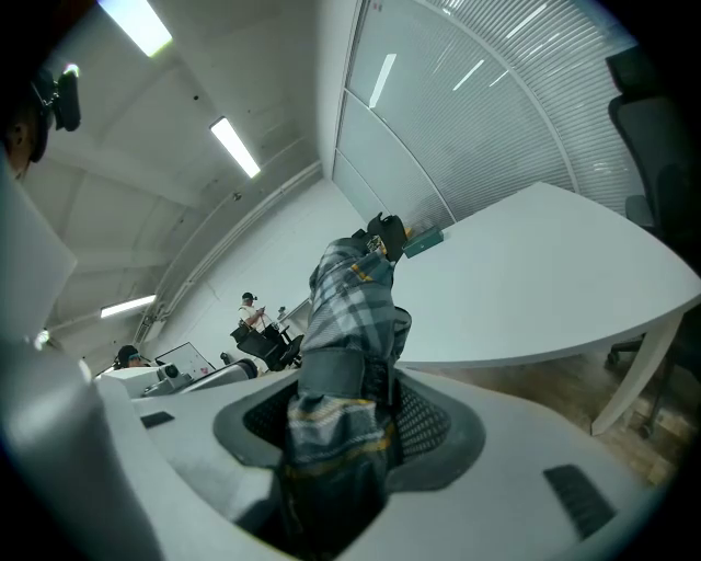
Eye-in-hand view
Input: Guess how far point (276, 184) is from the lens. Report lengths in feet. A rough figure will do.
Output: about 10 feet
Input: Report the depth value at point (297, 162). Report lengths in feet. A rough figure will do.
Output: about 10 feet
Input: Determine the distance from point (259, 313) to point (301, 186). Report lengths in feet. A rough figure will do.
Output: about 9 feet
Input: Which is closer: point (220, 323), point (463, 365)?
Output: point (463, 365)
